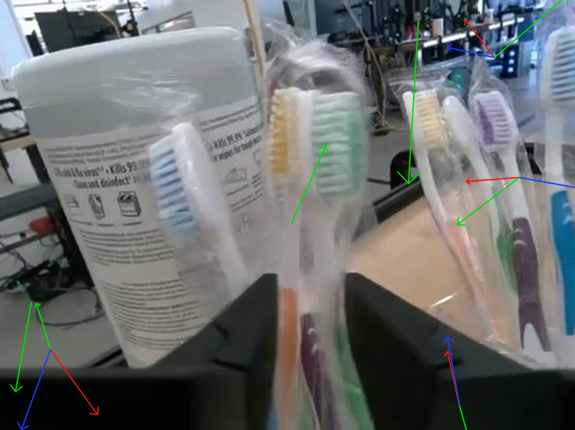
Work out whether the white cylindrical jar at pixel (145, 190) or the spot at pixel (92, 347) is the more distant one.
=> The spot at pixel (92, 347) is the more distant one.
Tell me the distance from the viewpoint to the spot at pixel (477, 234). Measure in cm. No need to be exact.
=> Its depth is about 19 centimetres.
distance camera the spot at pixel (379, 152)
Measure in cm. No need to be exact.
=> It's about 353 centimetres away.
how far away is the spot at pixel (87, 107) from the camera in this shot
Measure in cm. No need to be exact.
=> 14 centimetres.
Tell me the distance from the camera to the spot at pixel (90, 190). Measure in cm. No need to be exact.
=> Depth: 15 centimetres.
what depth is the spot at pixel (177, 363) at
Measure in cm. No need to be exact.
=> Somewhere near 6 centimetres.
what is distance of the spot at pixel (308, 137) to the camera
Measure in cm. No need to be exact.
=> I'd say 10 centimetres.
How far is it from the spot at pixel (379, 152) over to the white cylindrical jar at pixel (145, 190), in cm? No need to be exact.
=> My estimate is 354 centimetres.
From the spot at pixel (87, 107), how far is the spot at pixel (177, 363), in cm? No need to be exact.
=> Estimated: 11 centimetres.
